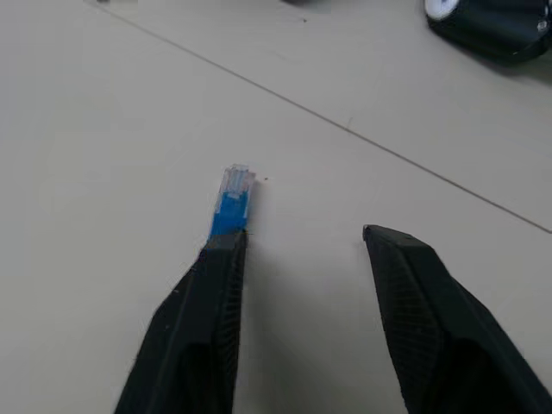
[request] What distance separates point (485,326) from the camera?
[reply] Around 6.1 cm
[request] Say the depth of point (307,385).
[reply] Around 9.1 cm
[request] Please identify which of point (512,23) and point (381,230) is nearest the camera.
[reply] Point (381,230)
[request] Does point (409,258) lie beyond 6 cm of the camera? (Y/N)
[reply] Y
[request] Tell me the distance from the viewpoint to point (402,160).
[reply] Around 16.3 cm
